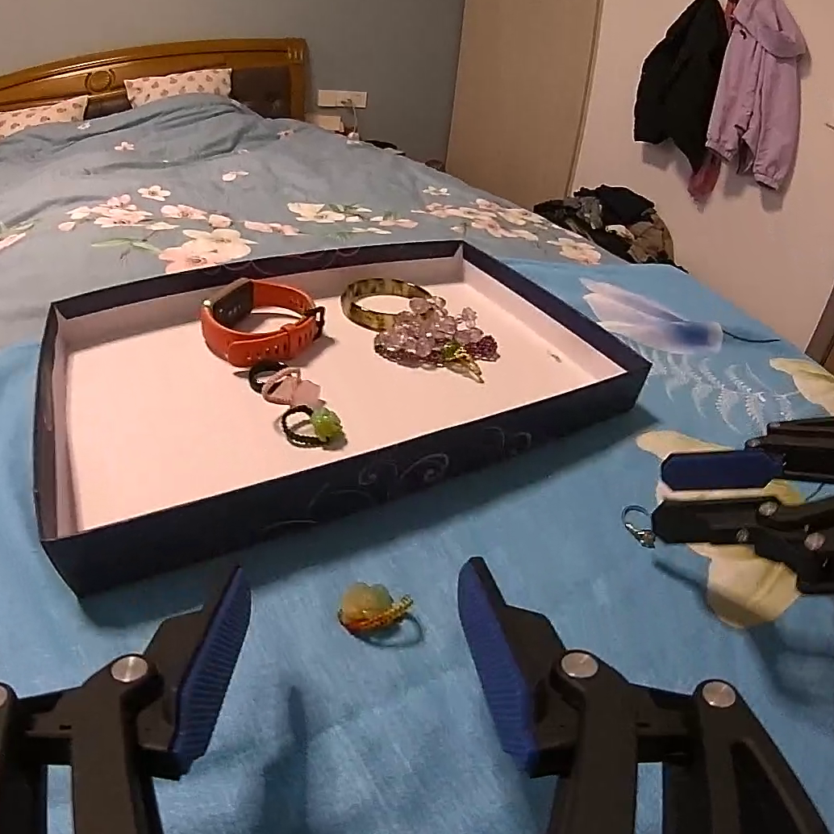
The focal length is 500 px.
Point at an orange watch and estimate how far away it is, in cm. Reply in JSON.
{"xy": [237, 348], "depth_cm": 24.4}
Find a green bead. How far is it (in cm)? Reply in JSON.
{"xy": [327, 424], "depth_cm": 21.6}
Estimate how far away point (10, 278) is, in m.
0.439
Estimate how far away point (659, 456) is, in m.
0.230
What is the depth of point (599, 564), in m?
0.178
